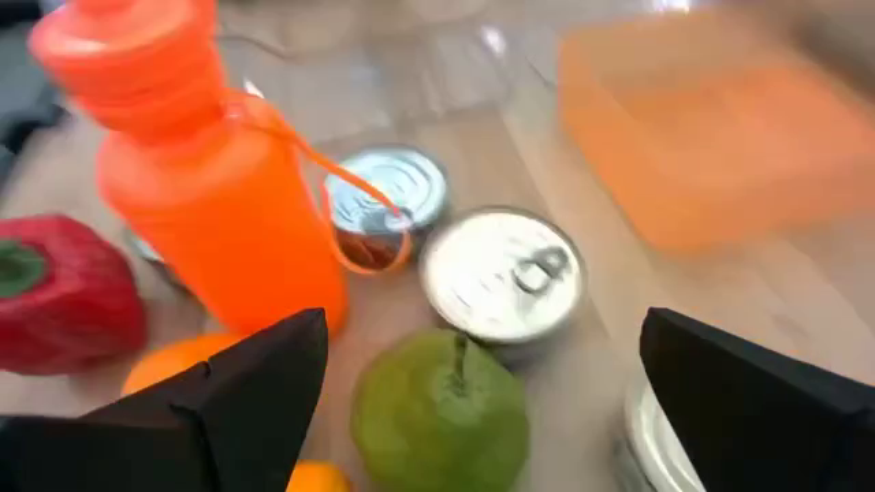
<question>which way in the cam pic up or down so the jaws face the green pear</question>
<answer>down</answer>
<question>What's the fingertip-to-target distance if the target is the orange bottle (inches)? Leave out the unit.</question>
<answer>4.4</answer>
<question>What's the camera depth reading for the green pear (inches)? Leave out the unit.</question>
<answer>6.4</answer>
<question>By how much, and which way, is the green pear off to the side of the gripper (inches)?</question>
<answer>left 0.4</answer>
